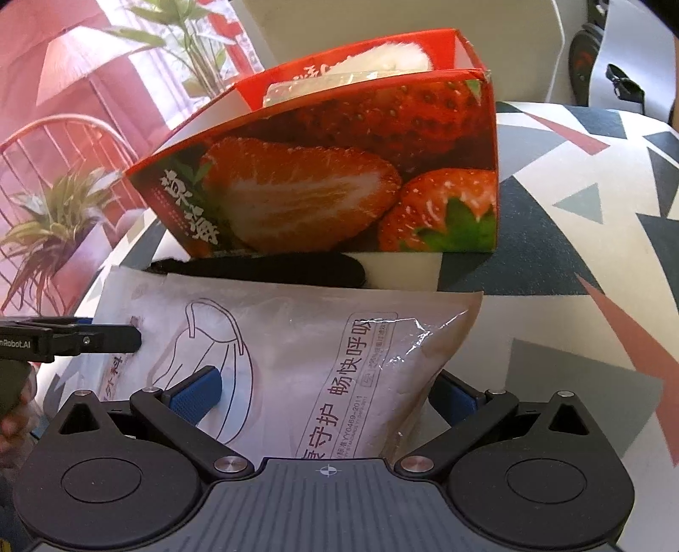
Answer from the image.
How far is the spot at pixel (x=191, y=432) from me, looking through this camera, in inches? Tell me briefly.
2.6 in from the camera.
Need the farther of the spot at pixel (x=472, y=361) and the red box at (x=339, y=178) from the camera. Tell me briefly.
Probably the red box at (x=339, y=178).
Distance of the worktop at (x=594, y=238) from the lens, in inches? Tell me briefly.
The worktop at (x=594, y=238) sits about 6.7 in away.
